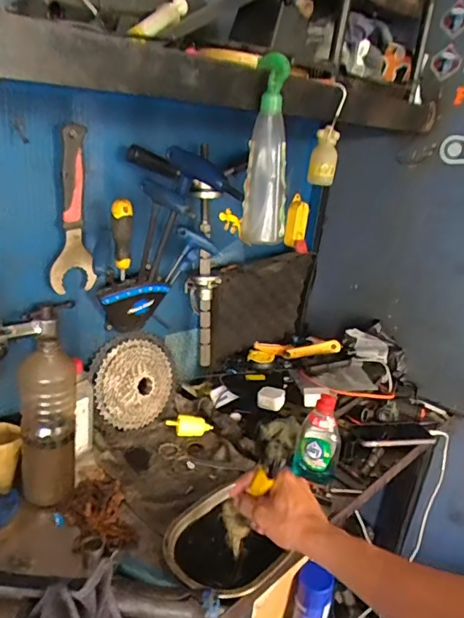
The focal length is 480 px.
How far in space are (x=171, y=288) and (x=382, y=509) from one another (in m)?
0.843

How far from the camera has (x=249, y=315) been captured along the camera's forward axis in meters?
1.082

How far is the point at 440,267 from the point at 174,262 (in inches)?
24.70

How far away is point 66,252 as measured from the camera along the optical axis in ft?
2.397

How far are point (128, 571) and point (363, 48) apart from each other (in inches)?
35.83

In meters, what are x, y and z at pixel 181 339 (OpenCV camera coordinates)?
(-0.103, 0.063, 0.971)

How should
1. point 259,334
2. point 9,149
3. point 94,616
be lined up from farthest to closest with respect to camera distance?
point 259,334 → point 9,149 → point 94,616

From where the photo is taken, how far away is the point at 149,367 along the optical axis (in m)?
0.886

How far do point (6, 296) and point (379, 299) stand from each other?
2.828ft

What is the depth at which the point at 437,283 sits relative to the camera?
1.114 meters

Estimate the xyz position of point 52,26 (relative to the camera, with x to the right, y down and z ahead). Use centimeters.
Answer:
(-15.6, -24.6, 41.7)

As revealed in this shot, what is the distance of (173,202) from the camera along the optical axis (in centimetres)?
67.8

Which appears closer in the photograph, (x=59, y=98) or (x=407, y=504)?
(x=59, y=98)

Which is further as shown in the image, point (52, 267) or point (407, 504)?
point (407, 504)

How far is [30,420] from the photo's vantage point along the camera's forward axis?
2.143 feet

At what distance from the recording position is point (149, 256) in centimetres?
80.0

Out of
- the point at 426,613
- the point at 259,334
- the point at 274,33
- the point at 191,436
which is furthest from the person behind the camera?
the point at 259,334

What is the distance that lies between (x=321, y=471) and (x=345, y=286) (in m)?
0.511

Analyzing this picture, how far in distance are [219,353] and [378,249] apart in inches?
17.42

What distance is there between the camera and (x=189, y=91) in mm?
550

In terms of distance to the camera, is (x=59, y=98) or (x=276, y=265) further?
(x=276, y=265)

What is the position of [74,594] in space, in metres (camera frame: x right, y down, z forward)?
(-0.171, 0.311, 0.522)

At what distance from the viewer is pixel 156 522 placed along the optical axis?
2.364 ft
